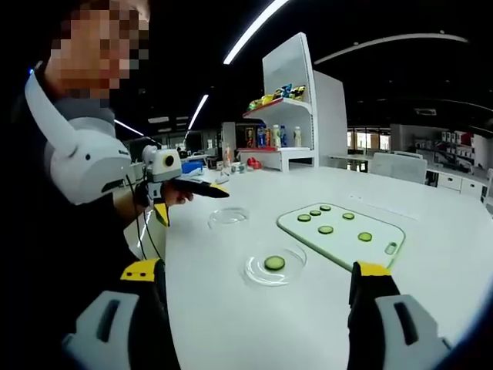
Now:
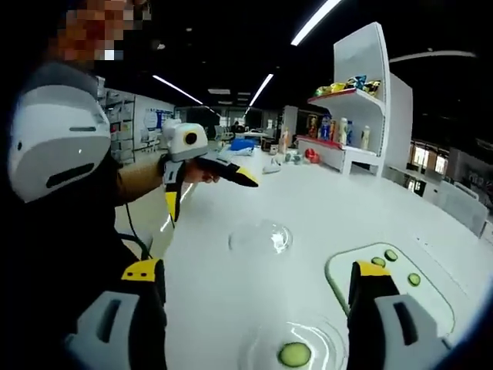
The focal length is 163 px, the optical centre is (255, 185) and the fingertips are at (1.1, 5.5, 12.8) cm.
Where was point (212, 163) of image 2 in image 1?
[186, 183]
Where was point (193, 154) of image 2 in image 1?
[170, 176]
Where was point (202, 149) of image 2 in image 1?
[177, 171]
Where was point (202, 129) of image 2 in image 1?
[176, 152]
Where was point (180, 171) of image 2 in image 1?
[161, 190]
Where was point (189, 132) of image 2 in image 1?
[167, 155]
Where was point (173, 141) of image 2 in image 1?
[154, 164]
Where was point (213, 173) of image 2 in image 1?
[187, 192]
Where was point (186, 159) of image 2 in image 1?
[164, 180]
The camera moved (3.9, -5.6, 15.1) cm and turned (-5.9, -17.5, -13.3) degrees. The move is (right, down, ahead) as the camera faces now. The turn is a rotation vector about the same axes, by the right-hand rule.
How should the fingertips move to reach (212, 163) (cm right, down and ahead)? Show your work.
Same point in image 1: (186, 183)
Lens distortion: too large to triangulate
Estimated depth: about 30.6 cm
Right of the camera: about -8.4 cm
Down from the camera: about -4.4 cm
Offset = (right, down, depth) - fingertips = (-8.4, -4.4, 30.6) - (1.1, 5.5, 12.8) = (-9.5, -9.9, 17.8) cm
Would the fingertips close on that exact spot? no
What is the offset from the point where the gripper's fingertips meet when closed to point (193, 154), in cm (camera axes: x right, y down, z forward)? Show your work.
Same point in image 1: (170, 176)
Lens distortion: too large to triangulate
Estimated depth: about 29.6 cm
Right of the camera: about -12.0 cm
Down from the camera: about -6.0 cm
Offset = (right, down, depth) - fingertips = (-12.0, -6.0, 29.6) - (1.1, 5.5, 12.8) = (-13.1, -11.5, 16.8) cm
Would the fingertips close on that exact spot? no
